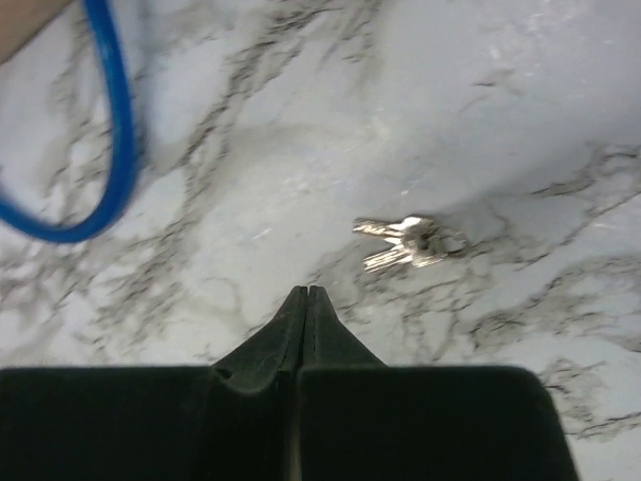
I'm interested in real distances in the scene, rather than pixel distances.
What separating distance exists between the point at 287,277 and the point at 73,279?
0.178 metres

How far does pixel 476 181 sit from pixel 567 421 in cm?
12.2

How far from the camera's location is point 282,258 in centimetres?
22.6

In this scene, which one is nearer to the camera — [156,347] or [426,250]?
[426,250]

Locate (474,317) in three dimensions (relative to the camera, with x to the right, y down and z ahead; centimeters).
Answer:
(7.3, 3.6, 19.4)

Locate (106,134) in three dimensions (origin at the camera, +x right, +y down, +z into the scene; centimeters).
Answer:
(-12.9, -6.3, 24.9)

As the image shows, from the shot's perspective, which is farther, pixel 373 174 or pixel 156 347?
pixel 156 347

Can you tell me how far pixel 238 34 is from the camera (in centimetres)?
19.9

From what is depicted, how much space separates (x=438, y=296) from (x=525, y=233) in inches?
1.92

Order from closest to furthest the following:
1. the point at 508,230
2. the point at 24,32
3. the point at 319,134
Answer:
the point at 508,230, the point at 319,134, the point at 24,32

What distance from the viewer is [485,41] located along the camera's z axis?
0.525 ft

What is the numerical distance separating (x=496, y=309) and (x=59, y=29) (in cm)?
28.2

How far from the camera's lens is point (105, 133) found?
0.249m

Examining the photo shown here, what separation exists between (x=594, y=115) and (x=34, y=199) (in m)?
0.336

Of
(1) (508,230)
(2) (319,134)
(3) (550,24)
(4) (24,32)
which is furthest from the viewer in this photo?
(4) (24,32)

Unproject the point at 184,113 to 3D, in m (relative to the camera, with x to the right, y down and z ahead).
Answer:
(-0.073, -0.068, 0.224)

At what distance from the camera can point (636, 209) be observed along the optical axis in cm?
15.7

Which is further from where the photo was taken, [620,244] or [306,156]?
[306,156]

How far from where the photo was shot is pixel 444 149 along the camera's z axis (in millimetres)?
178

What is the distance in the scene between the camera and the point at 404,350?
0.214 metres

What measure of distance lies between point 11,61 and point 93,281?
0.489 ft

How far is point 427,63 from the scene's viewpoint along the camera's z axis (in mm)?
171

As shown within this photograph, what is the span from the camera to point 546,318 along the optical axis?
7.15 inches
